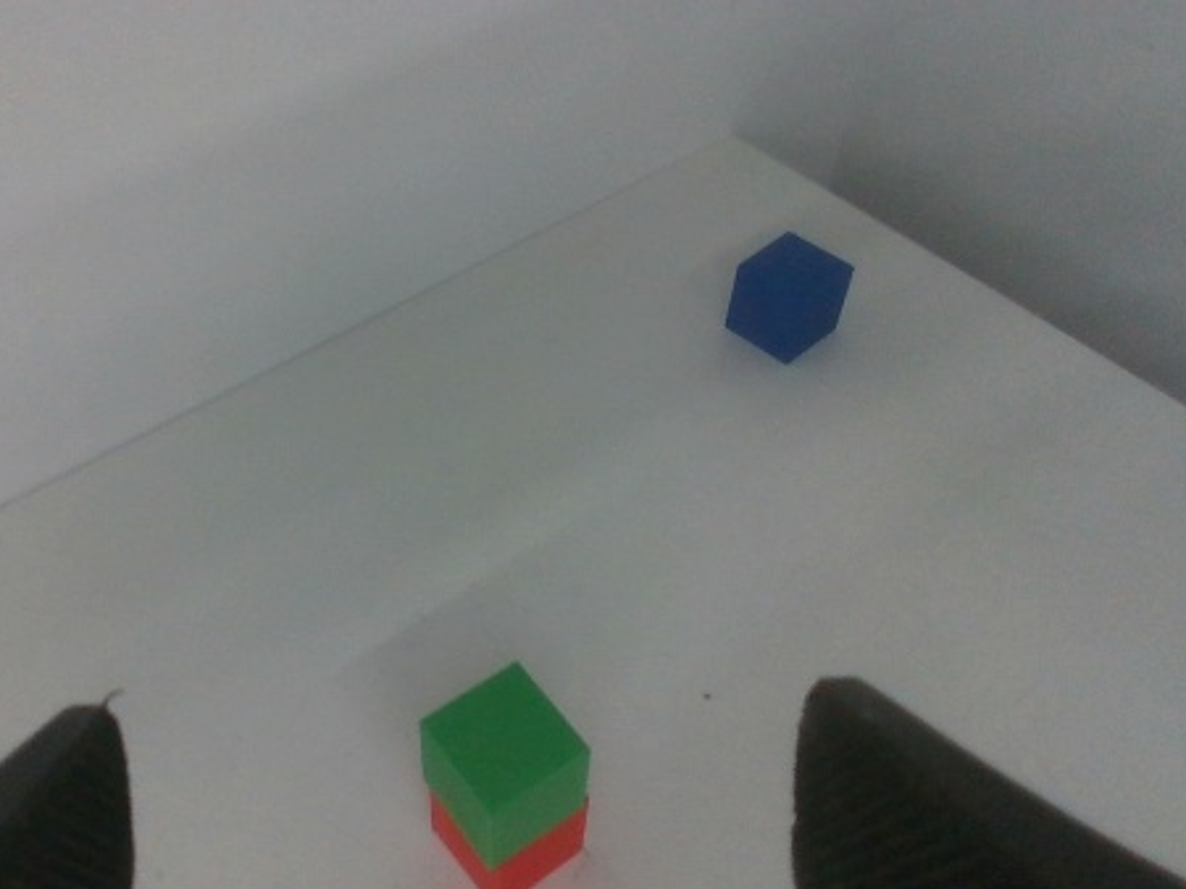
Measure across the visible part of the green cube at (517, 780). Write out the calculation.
Physical size ≈ 6.5 cm
Opposite edges: (460, 697), (550, 826)
Size in pixels = √((550 − 460)² + (826 − 697)²) = 157 px
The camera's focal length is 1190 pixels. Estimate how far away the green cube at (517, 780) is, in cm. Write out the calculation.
Depth = focal length × physical size ÷ size in pixels = 1190 × 6.5 ÷ 157 = 49.3 cm
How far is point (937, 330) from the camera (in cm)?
77.3
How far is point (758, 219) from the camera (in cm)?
86.3
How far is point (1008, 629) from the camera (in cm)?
62.0
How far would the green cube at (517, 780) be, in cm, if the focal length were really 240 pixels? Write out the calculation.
Depth = focal length × physical size ÷ size in pixels = 240 × 6.5 ÷ 157 = 9.9 cm
